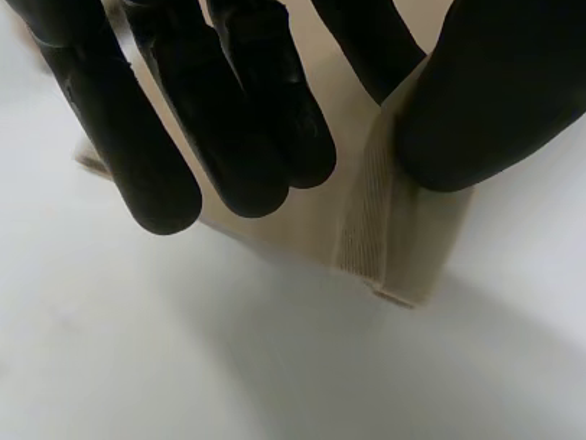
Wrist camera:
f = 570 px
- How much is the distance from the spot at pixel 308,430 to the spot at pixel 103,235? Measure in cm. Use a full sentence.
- The actual distance between the spot at pixel 308,430 and the spot at pixel 103,235 is close to 13.8 cm.
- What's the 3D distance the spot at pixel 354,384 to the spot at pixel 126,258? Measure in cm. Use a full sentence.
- The straight-line distance between the spot at pixel 354,384 and the spot at pixel 126,258 is 12.2 cm.
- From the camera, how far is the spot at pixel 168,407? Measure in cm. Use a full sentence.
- Seen from the camera, the spot at pixel 168,407 lies at a depth of 21.8 cm.
